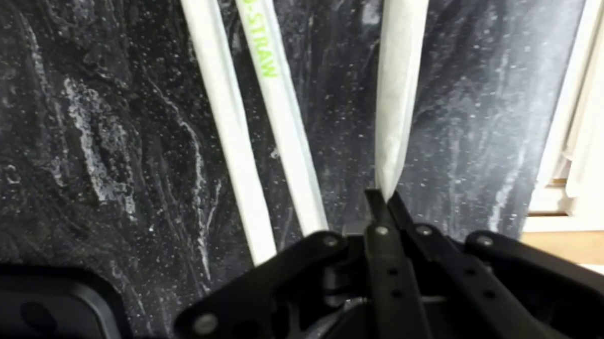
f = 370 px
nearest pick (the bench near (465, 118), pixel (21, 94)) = bench near (465, 118)
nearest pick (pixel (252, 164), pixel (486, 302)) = pixel (486, 302)
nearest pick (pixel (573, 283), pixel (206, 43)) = pixel (573, 283)
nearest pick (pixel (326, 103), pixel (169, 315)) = pixel (326, 103)
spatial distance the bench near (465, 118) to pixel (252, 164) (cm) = 13.0
